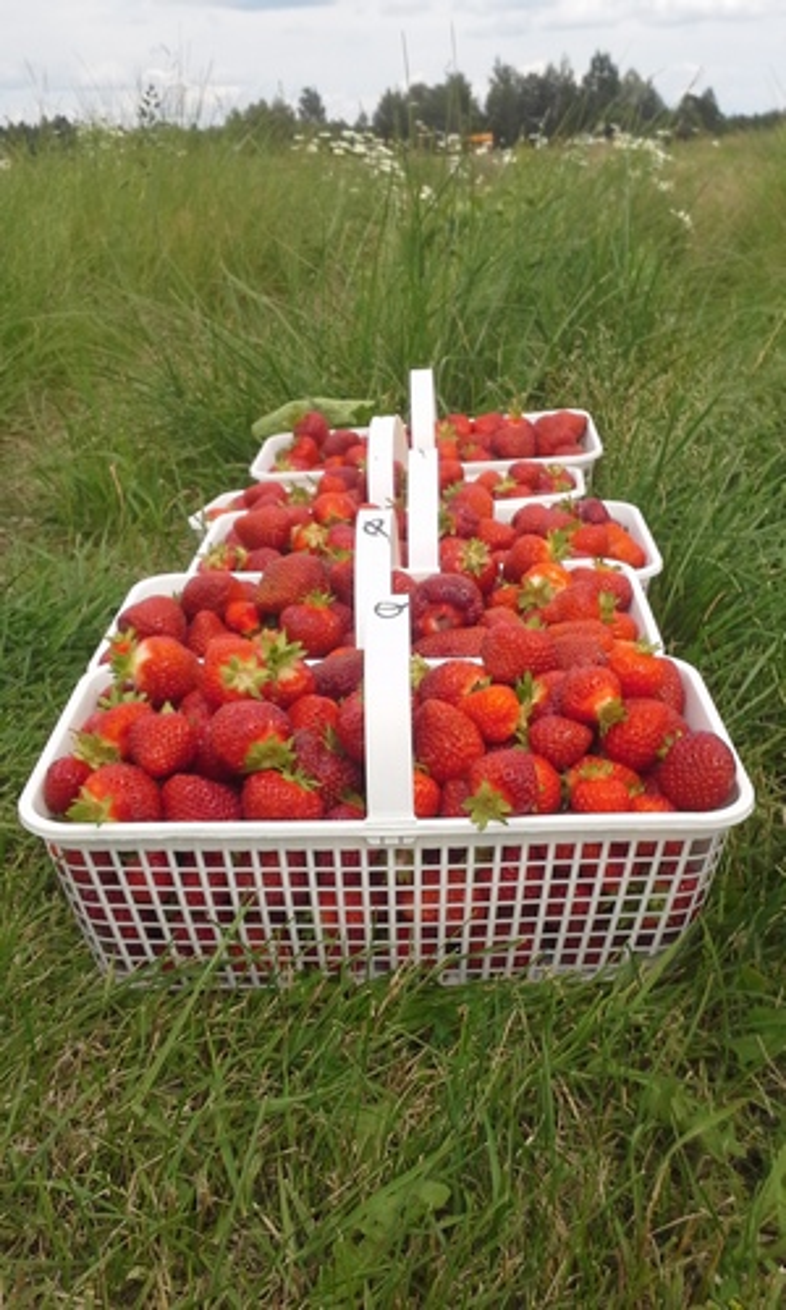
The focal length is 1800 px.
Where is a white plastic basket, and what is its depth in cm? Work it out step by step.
Location: (381, 868)
Opposite edges: (56, 868), (716, 863)
Size in the image = √((716 − 56)² + (868 − 863)²) = 660 px
Physical size ≈ 31.3 cm
Depth = focal length × physical size ÷ size in the image = 1800 × 31.3 ÷ 660 = 85.4 cm
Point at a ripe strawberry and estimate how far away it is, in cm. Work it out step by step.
Location: (116, 797)
Opposite edges: (69, 805), (158, 792)
Size in the image = √((158 − 69)² + (805 − 792)²) = 90 px
Physical size ≈ 4.2 cm
Depth = focal length × physical size ÷ size in the image = 1800 × 4.2 ÷ 90 = 84.0 cm
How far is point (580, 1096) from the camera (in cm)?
83.3
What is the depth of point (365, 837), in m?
0.82
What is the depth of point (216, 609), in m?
1.01
